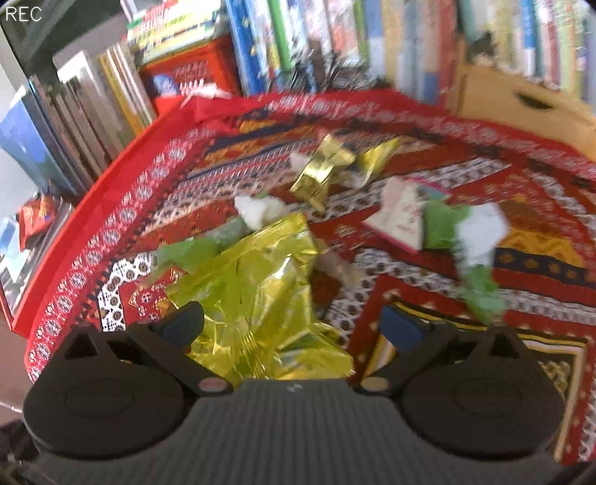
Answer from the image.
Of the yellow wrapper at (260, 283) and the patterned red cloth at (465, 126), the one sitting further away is the patterned red cloth.
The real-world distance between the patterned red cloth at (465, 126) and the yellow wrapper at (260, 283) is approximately 357 millimetres.
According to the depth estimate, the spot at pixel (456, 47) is 264 millimetres from the camera.
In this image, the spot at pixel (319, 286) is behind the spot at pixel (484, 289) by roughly 67 millimetres.
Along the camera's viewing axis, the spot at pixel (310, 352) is 163 millimetres out.
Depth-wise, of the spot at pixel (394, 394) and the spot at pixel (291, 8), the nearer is the spot at pixel (394, 394).
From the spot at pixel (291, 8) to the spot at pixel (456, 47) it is 253 millimetres.
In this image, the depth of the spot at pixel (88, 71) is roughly 331 millimetres.
